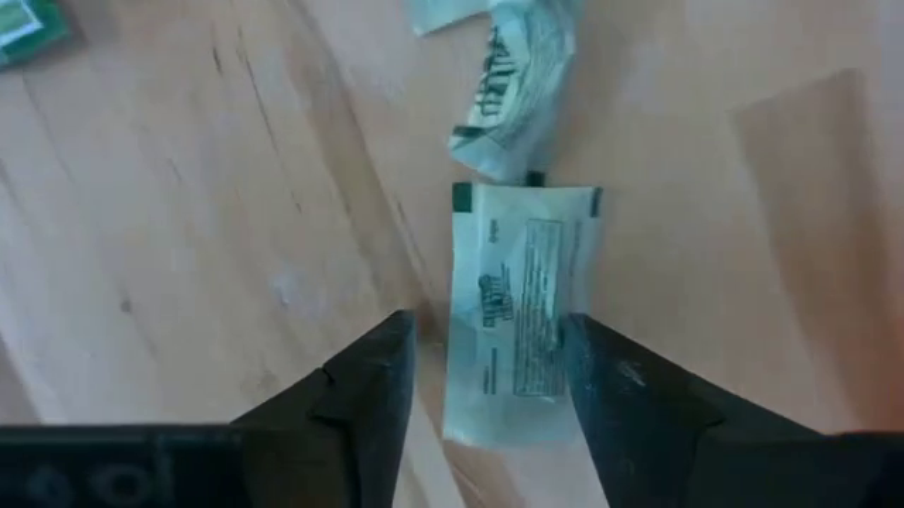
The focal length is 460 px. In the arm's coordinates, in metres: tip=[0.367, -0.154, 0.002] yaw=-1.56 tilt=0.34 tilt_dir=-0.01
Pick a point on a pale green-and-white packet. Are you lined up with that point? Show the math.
Pale green-and-white packet: pixel (526, 230)
Going straight down, the gripper lands at: (497, 338)
Gap right in the image ~ 0.007 m
Gap up in the image ~ 0.025 m
Image right, in the arm's axes = (cos(yaw), sin(yaw)) = (cos(-1.56), sin(-1.56)) = (0.011, -1.000)
Image up, in the arm's axes = (-sin(yaw), cos(yaw)) = (1.000, 0.011)
Move = gap right * image right + gap up * image up = 0.007 * (0.011, -1.000) + 0.025 * (1.000, 0.011) = (0.025, -0.007) m
Goal = tip + move = (0.367, -0.154) + (0.025, -0.007) = (0.392, -0.161) m
Length of the move = sqrt(0.025**2 + (-0.007)**2) = 0.026 m
Lined up (within 0.02 m)? 0.026 >= 0.02, so no
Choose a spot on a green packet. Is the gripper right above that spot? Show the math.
Green packet: pixel (33, 23)
Going straight down, the gripper lands at: (497, 338)
Gap right in the image ~ -0.099 m
Gap up in the image ~ 0.070 m
Image right, in the arm's axes = (cos(yaw), sin(yaw)) = (cos(-1.56), sin(-1.56)) = (0.011, -1.000)
Image up, in the arm's axes = (-sin(yaw), cos(yaw)) = (1.000, 0.011)
Move = gap right * image right + gap up * image up = -0.099 * (0.011, -1.000) + 0.070 * (1.000, 0.011) = (0.069, 0.100) m
Goal = tip + move = (0.367, -0.154) + (0.069, 0.100) = (0.436, -0.054) m
Length of the move = sqrt(0.069**2 + 0.100**2) = 0.121 m
Lined up (within 0.02 m)? 0.121 >= 0.02, so no
